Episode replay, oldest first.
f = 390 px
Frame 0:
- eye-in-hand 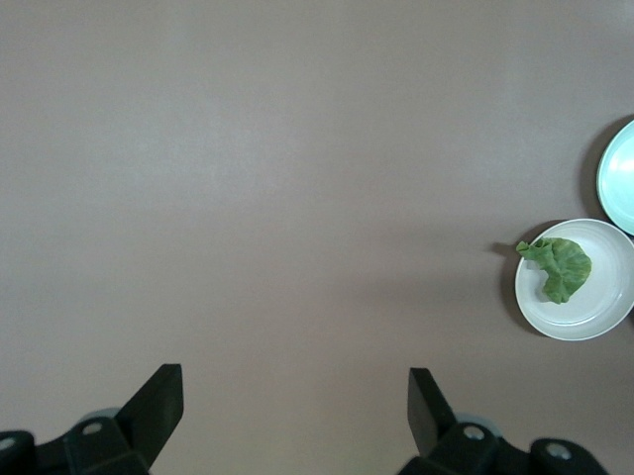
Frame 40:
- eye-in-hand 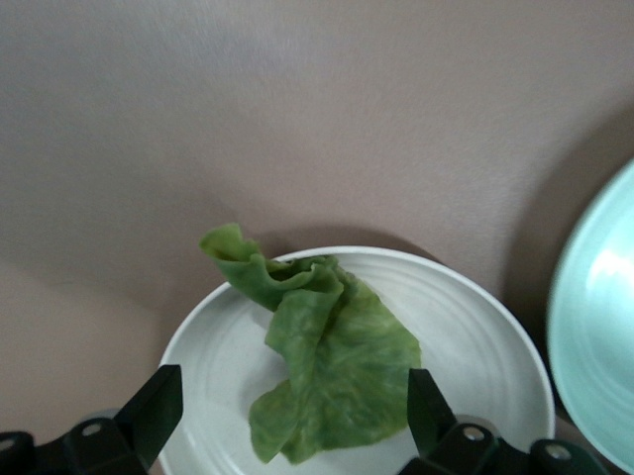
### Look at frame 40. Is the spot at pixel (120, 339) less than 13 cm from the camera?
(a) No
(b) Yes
a

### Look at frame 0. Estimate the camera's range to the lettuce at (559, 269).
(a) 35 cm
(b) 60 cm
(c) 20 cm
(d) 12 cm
b

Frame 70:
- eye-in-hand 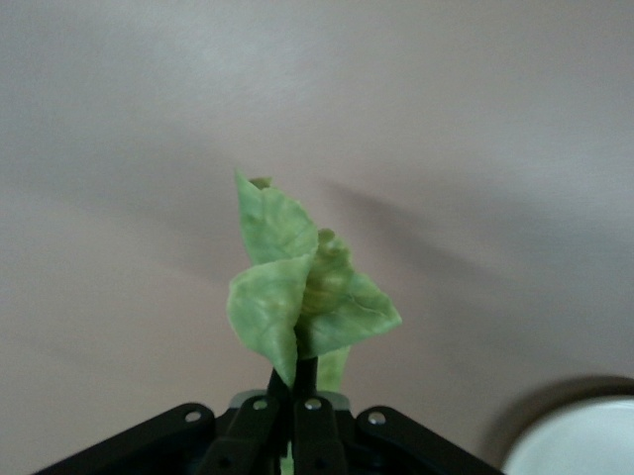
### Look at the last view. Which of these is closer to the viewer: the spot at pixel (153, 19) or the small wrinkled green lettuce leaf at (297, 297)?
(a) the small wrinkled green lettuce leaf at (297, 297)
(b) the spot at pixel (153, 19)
a

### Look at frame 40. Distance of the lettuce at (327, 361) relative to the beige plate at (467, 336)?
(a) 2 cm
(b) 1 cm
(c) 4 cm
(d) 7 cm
d

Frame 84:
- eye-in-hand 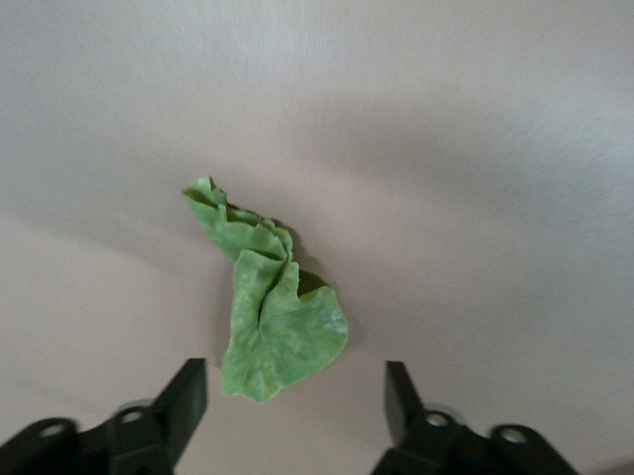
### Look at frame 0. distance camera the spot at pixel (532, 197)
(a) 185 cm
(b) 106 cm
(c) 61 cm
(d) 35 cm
c

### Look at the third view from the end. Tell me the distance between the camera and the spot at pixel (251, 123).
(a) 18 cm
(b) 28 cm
a

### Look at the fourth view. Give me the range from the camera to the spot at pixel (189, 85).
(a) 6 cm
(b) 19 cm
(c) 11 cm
b

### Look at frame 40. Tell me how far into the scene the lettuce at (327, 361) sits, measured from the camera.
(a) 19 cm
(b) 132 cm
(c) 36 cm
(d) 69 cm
a

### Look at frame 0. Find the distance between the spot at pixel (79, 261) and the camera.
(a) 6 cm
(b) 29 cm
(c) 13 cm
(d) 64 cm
d

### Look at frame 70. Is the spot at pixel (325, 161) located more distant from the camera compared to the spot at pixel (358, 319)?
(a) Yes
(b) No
a

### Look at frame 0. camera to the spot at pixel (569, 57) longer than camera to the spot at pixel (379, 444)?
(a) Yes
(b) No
b

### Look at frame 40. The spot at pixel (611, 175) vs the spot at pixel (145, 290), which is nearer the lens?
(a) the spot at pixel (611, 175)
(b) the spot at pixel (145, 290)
a

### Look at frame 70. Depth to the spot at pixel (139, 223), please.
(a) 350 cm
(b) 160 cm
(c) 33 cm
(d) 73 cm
c

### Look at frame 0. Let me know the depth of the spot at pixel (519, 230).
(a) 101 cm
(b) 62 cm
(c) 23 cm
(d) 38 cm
b

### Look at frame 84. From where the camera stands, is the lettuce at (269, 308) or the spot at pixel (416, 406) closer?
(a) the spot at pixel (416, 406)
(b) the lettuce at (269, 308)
a

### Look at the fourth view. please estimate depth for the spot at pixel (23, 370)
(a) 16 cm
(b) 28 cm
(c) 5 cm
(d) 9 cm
b

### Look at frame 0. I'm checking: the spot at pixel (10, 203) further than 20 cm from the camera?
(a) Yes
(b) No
a

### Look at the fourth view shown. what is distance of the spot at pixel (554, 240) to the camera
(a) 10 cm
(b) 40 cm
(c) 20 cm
c

